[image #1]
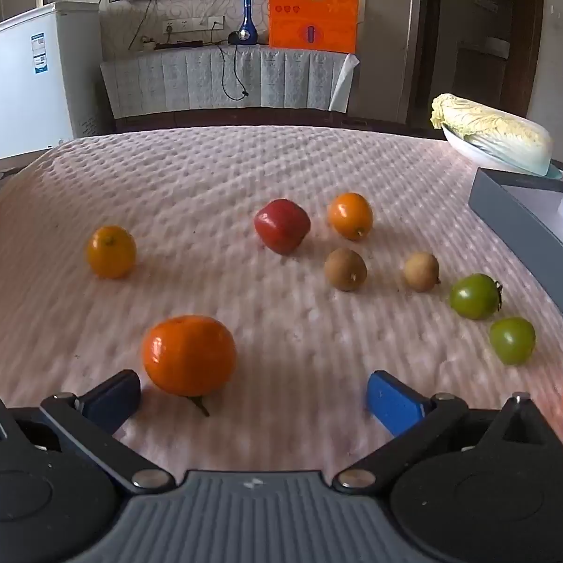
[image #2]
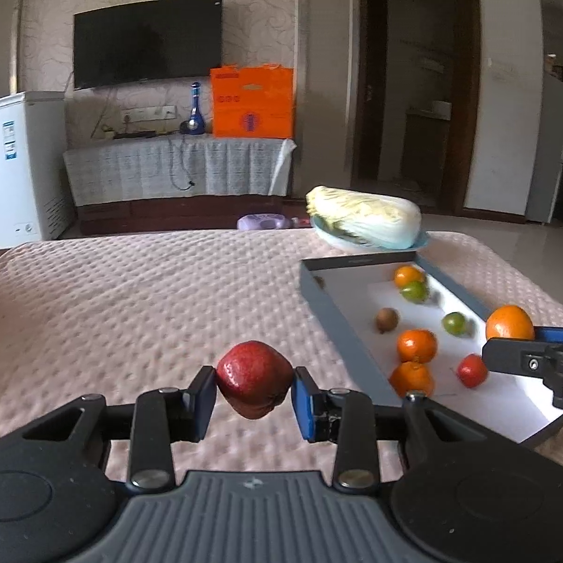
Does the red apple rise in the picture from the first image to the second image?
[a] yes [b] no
b
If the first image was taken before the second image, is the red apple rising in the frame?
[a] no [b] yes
a
